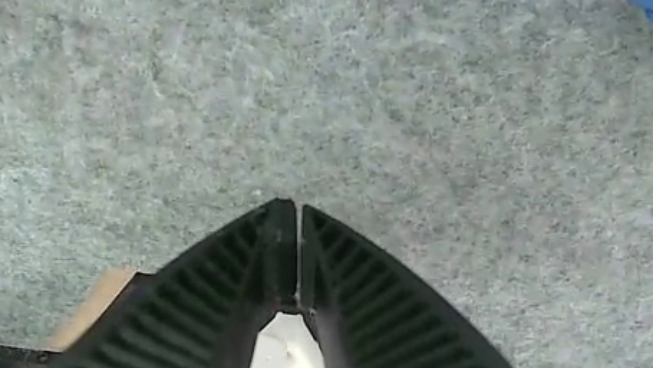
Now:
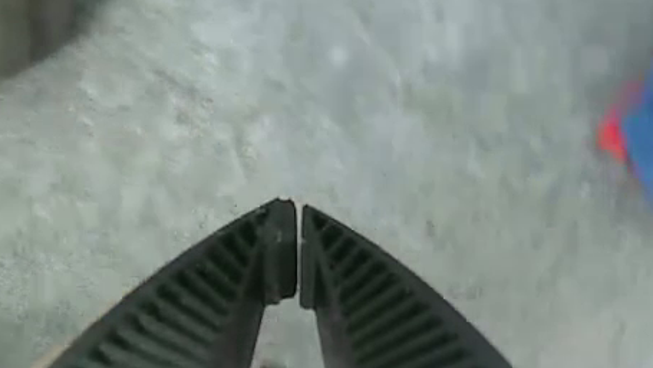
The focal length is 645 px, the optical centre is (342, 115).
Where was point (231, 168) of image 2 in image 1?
[162, 102]
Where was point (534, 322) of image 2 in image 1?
[551, 197]
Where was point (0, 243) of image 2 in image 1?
out of view
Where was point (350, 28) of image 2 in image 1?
out of view
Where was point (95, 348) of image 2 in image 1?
on the gripper
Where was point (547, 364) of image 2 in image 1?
[580, 239]
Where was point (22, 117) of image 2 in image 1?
out of view
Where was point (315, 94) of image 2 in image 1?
out of view
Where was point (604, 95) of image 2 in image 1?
out of view
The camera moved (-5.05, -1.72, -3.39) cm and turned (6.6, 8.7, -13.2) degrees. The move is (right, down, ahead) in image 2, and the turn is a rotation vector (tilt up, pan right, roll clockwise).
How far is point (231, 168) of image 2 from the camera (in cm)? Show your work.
Same point in image 1: (162, 102)
Lens distortion: small
Without the rotation = (162, 102) rotated by (-6.6, -8.7, 13.2) degrees = (51, 122)
Parallax in x = 51 - 231 = -180 px
Pixels from centre = 51 - 342 = -291 px
Depth = (focal length * move right - pixels from centre * move ahead) / parallax = (645 * (-5.05) - (-291) * (-3.39)) / (-180) = (-3257.25 - 986.49) / (-180) = -4243.74 / (-180) = 23.6 cm
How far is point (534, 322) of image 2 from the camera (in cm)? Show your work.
Same point in image 1: (551, 197)
Lens distortion: small
Without the rotation = (551, 197) rotated by (-6.6, -8.7, 13.2) degrees = (419, 304)
Parallax in x = 419 - 534 = -115 px
Pixels from centre = 419 - 342 = 77 px
Depth = (focal length * move right - pixels from centre * move ahead) / parallax = (645 * (-5.05) - 77 * (-3.39)) / (-115) = (-3257.25 - (-261.03)) / (-115) = -2996.22 / (-115) = 26.1 cm
